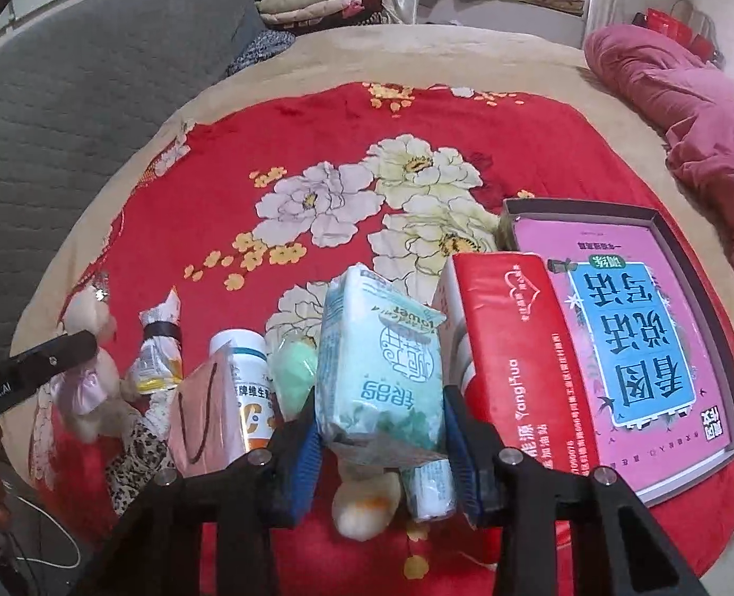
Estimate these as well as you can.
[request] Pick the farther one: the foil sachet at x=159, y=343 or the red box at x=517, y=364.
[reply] the foil sachet
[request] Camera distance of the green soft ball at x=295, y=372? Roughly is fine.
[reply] 21 centimeters
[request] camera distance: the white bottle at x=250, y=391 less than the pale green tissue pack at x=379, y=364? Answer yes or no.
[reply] no
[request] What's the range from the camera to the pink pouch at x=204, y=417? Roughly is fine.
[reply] 19 centimeters
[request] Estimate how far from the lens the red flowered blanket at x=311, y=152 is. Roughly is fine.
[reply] 45 centimeters
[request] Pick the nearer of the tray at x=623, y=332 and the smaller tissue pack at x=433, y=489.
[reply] the smaller tissue pack
